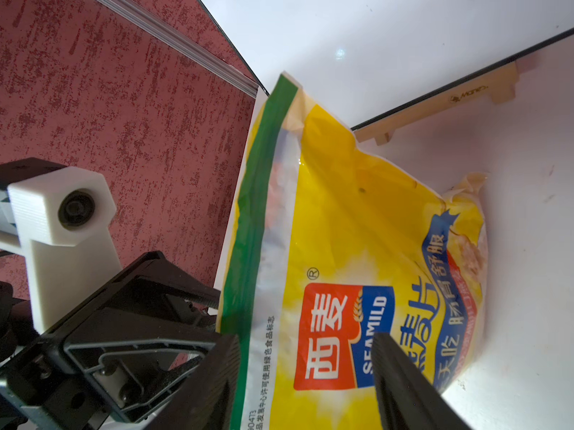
<question>Pixel column 330, row 313 — depth (metres)?</question>
<answer>0.154 m</answer>
<question>Tell me if pixel column 139, row 121 is beyond 0.5 m from the camera. Answer yes or no.</question>
<answer>yes</answer>
<question>Say whether pixel column 84, row 194 sits closer to the lens than pixel column 447, row 320 does. Answer yes or no.</question>
<answer>yes</answer>
<question>Where along the depth axis is pixel column 78, row 387, counting from the camera (metres)?</question>
<answer>0.144 m</answer>
<question>depth from camera for pixel column 282, row 112
In metres, please.</question>
<answer>0.130 m</answer>
<question>What's the distance from my viewpoint to pixel column 287, row 81 (metres)?</question>
<answer>0.122 m</answer>
<question>Using depth, how far is pixel column 139, row 121 from pixel column 330, row 313 (metres)?</question>
<answer>0.730 m</answer>
